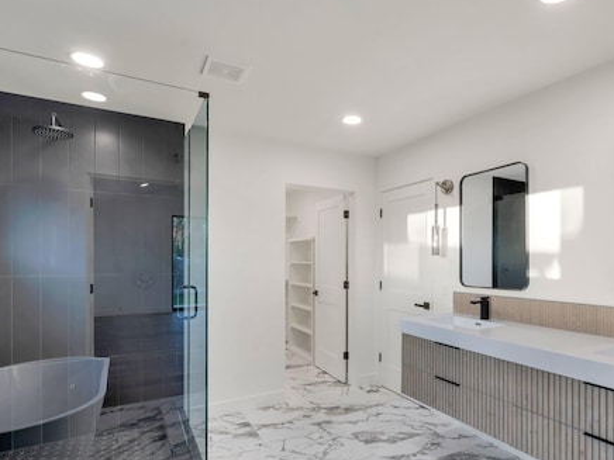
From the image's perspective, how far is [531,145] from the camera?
250cm

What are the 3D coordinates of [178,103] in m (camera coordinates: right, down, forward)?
(-0.88, -0.87, 2.89)

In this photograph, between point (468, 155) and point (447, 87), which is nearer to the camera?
point (447, 87)

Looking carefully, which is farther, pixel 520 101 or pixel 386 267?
pixel 386 267

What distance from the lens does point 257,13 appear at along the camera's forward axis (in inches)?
73.5

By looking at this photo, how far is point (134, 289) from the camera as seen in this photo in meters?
2.92

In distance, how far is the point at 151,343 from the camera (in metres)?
2.95

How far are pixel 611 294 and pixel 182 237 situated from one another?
2.83 meters

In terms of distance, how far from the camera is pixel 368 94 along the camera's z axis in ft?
8.74

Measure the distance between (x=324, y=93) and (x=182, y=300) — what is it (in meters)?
1.78

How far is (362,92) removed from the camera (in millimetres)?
2627

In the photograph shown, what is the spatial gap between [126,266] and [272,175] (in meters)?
1.45

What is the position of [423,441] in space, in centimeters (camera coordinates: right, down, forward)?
(85, 154, 264)

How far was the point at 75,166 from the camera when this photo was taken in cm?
283

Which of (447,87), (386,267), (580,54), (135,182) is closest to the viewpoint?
(580,54)

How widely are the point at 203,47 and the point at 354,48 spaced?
797 mm

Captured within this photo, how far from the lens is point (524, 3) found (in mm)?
1663

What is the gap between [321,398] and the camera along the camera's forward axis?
3.59 m

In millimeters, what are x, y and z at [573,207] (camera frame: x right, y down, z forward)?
(1635, -138, 2207)

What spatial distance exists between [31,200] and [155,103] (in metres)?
1.01

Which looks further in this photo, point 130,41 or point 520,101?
point 520,101

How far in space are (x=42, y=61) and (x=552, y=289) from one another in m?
3.29

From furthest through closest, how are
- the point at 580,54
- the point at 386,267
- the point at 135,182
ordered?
the point at 386,267
the point at 135,182
the point at 580,54
